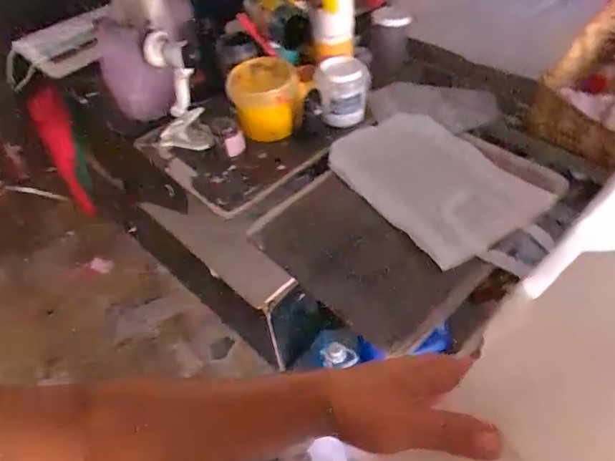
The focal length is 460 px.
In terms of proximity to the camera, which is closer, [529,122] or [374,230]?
[374,230]

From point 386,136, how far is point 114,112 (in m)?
0.73

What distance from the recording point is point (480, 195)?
1.04 metres

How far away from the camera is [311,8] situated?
111.3 cm

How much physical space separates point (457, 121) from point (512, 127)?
14.5 centimetres

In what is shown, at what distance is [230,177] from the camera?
3.732ft

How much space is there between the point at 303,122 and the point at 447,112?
0.37 m

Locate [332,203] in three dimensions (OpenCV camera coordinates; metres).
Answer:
(0.051, -0.054, 0.935)

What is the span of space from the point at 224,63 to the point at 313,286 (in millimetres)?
603

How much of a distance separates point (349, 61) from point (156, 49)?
0.45m

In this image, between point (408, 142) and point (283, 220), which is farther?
point (408, 142)

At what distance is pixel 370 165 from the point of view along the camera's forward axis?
3.579 feet

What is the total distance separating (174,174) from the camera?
1.12 meters

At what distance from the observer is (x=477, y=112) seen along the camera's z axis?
45.72 inches

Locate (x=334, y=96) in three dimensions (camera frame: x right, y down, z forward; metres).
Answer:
(0.064, -0.311, 1.075)

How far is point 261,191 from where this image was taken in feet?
3.54

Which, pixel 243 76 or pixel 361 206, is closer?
pixel 361 206

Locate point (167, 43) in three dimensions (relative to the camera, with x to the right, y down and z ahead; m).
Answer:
(-0.312, -0.417, 1.027)

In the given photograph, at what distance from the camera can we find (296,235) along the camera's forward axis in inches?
37.22

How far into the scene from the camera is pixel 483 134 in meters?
1.10

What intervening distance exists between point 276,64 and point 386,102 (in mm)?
284
